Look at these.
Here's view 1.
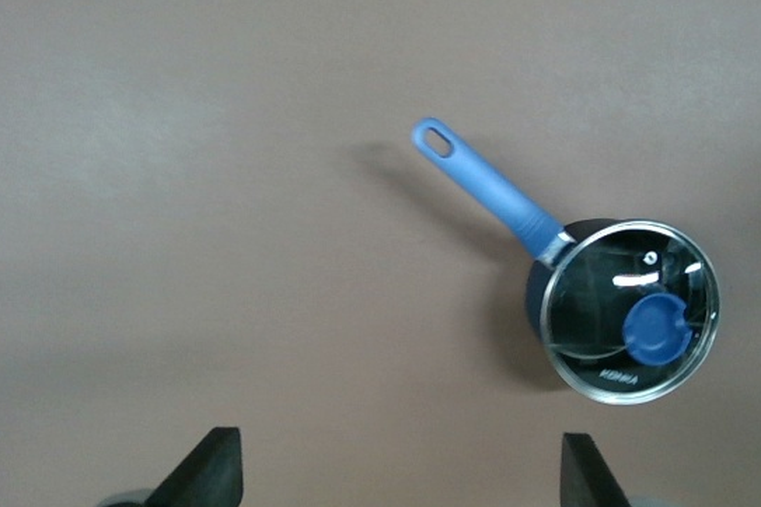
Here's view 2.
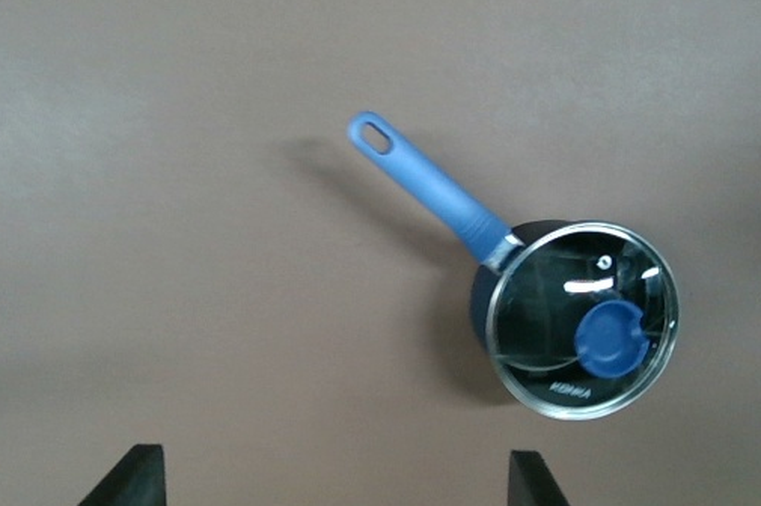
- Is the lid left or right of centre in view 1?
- right
